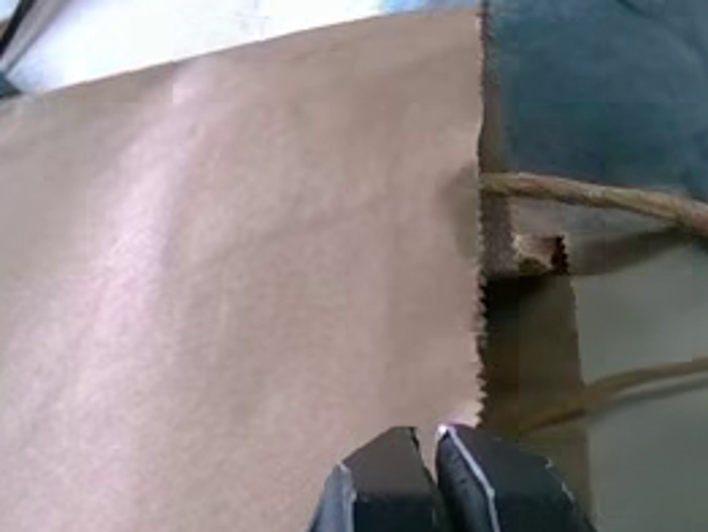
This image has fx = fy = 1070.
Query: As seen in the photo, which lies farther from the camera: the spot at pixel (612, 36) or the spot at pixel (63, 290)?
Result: the spot at pixel (612, 36)
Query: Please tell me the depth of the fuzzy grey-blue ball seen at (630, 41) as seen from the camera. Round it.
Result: 0.21 m
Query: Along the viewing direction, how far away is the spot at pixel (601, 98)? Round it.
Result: 0.21 m
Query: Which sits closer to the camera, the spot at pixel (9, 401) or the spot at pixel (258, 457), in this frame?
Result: the spot at pixel (258, 457)
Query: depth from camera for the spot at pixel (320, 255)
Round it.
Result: 0.16 m
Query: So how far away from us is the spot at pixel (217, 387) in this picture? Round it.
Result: 0.15 m
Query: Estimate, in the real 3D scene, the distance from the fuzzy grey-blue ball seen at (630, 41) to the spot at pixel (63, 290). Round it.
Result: 0.12 m
